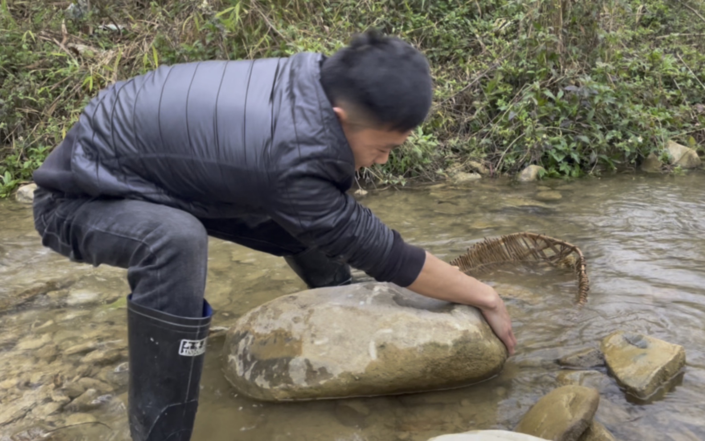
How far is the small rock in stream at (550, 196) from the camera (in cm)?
470.7
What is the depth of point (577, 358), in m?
2.371
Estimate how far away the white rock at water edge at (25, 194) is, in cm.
509.0
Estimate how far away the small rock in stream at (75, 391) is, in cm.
229.9
